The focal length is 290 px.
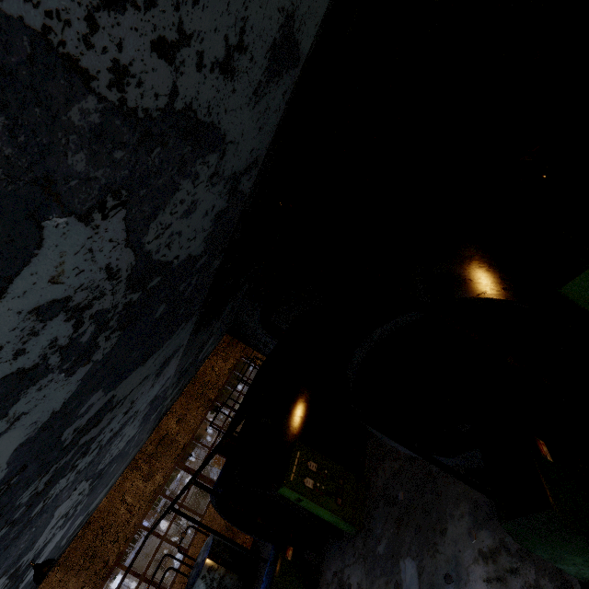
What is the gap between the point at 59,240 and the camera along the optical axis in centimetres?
237

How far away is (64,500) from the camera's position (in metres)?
7.00

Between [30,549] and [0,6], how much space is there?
10.1m

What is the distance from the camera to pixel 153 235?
3.71 metres

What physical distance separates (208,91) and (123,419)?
26.5 ft

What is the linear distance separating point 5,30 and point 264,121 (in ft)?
13.4

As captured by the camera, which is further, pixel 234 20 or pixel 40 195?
pixel 234 20

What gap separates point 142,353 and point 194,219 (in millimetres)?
3210

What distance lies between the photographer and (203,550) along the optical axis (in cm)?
1235

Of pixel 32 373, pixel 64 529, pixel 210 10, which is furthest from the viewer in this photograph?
pixel 64 529

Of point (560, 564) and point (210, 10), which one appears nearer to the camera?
point (210, 10)

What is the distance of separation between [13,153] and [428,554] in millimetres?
8331

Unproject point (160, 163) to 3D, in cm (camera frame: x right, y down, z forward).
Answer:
(-137, -134, 302)

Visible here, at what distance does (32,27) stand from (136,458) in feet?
55.6

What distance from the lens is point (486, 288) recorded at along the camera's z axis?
3.87 m

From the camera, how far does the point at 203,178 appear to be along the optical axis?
13.5 feet

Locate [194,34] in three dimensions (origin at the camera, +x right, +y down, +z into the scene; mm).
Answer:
(-831, -2164, 2451)

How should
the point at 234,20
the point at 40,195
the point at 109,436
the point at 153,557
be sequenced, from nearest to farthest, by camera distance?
the point at 40,195 → the point at 234,20 → the point at 109,436 → the point at 153,557

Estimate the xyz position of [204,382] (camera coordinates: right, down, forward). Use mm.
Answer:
(-5661, 5544, 18578)

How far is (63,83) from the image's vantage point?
1.73 m

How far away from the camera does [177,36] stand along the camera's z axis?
2.30m

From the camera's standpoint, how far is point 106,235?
2871 mm

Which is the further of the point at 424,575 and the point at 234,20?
the point at 424,575
